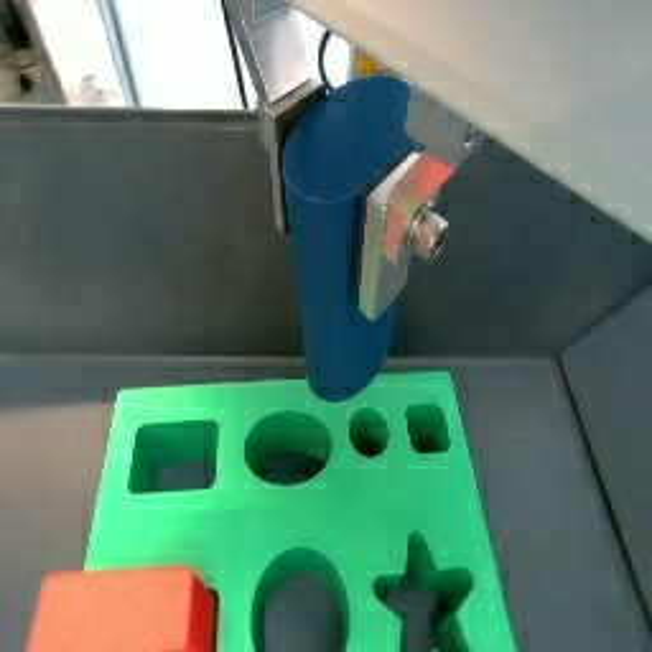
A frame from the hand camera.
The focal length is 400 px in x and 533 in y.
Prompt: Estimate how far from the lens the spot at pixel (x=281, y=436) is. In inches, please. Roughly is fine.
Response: About 11 inches

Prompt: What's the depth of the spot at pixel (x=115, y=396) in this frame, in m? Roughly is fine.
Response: About 0.32 meters

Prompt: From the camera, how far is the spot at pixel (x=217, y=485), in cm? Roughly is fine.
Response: About 24 centimeters

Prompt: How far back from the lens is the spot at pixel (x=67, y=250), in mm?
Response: About 289 millimeters

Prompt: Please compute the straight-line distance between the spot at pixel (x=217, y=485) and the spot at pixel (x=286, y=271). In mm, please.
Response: About 127 millimeters

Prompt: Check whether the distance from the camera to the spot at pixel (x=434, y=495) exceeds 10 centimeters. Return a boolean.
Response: True

